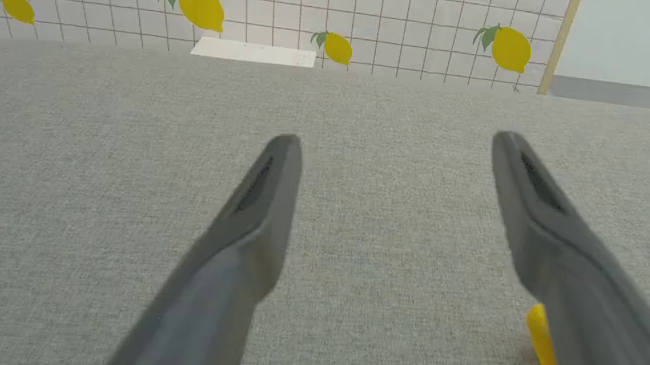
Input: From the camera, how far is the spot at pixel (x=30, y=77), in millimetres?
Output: Roughly 374 millimetres.
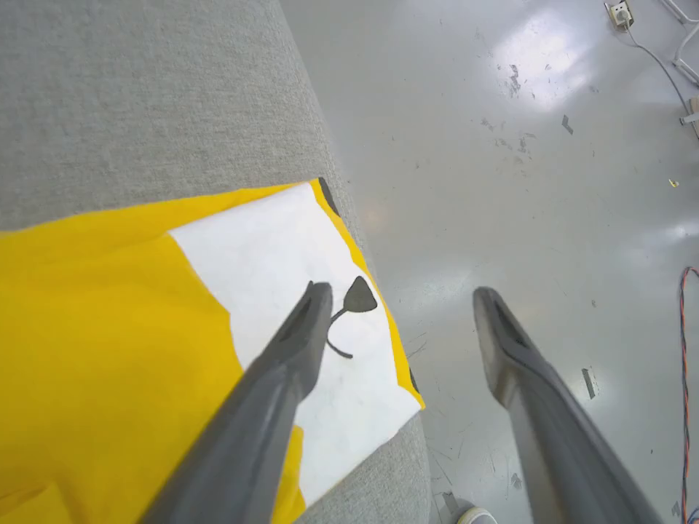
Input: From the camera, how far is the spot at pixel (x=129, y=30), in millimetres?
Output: Roughly 171 millimetres.
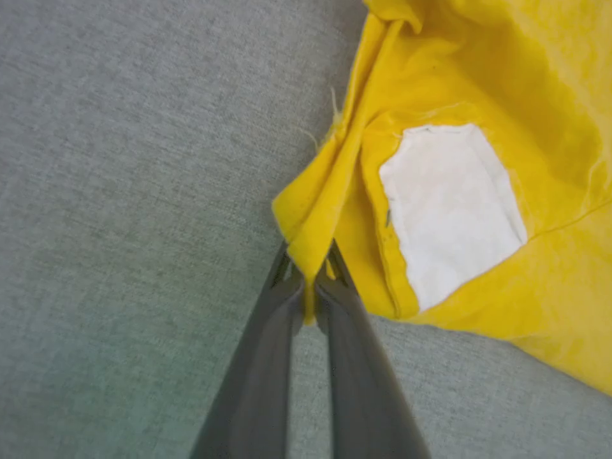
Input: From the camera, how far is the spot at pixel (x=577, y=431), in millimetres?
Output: Roughly 143 millimetres.
